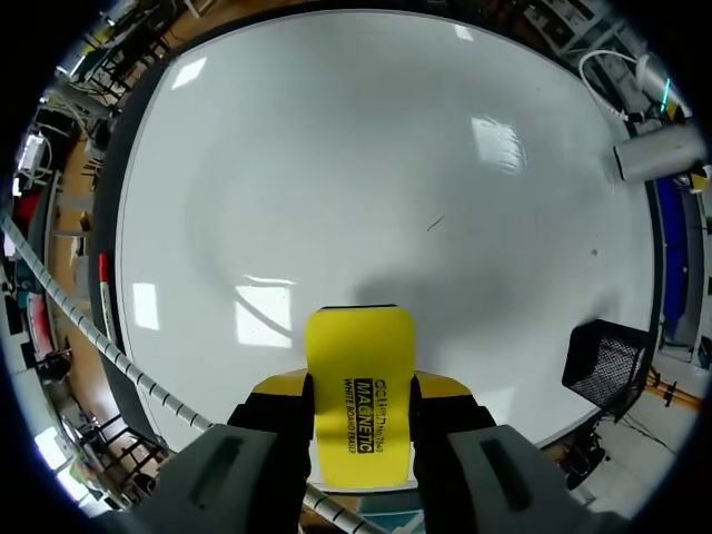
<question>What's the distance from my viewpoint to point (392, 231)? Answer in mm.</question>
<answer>Depth: 167 mm.</answer>
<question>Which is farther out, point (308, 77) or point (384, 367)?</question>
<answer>Point (308, 77) is the farther one.</answer>
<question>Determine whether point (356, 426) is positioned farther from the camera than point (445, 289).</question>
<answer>no</answer>
